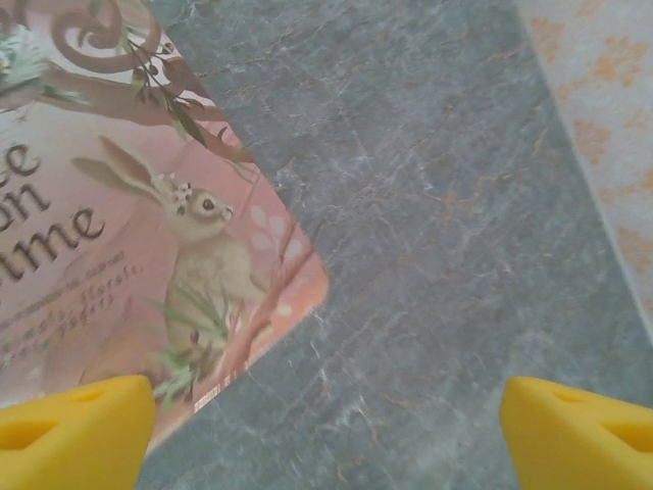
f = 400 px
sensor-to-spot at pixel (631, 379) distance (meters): 0.387
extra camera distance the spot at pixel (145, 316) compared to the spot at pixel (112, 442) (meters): 0.058
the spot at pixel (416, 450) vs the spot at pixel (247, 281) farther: spot at pixel (416, 450)
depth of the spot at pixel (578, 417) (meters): 0.070
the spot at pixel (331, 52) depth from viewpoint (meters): 0.308
